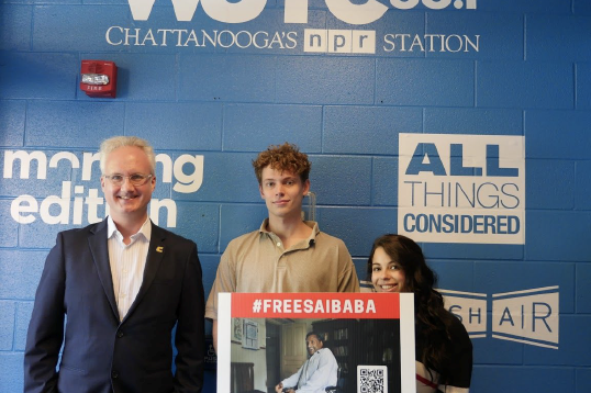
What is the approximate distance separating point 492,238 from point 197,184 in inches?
58.4

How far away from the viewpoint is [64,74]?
264 cm

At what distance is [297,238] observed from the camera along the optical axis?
2086 mm

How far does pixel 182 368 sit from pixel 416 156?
1.43 metres

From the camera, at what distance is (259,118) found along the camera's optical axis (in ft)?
8.31

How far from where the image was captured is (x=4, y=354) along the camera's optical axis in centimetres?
252

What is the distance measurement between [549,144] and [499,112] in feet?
0.98

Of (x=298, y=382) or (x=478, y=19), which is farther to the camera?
(x=478, y=19)

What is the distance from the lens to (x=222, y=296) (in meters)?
1.68

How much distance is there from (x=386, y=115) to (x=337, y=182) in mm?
416

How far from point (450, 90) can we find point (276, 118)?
889mm

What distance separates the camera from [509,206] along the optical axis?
7.87 ft

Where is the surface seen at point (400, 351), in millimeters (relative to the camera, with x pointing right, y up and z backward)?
(335, -494, -1564)

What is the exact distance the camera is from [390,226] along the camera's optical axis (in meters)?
2.43

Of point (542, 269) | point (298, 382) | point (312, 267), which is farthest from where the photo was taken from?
point (542, 269)

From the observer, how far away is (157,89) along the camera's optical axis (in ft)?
8.49

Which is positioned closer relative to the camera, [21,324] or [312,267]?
[312,267]

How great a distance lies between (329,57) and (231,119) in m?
0.58

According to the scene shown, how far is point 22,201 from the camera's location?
2588mm

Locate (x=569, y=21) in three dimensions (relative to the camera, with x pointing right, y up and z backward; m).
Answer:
(1.40, 0.90, -2.48)

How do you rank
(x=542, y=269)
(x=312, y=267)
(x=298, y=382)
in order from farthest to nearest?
1. (x=542, y=269)
2. (x=312, y=267)
3. (x=298, y=382)

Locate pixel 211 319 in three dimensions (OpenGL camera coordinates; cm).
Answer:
(-39, -58, -238)

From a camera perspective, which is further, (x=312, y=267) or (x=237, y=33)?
(x=237, y=33)
